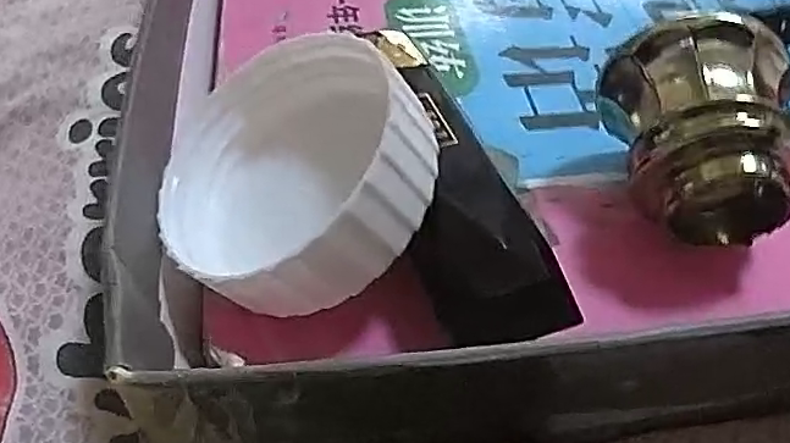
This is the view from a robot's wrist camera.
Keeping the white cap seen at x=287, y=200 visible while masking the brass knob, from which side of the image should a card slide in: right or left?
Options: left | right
right
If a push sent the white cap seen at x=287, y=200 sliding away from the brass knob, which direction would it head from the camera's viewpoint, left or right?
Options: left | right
left
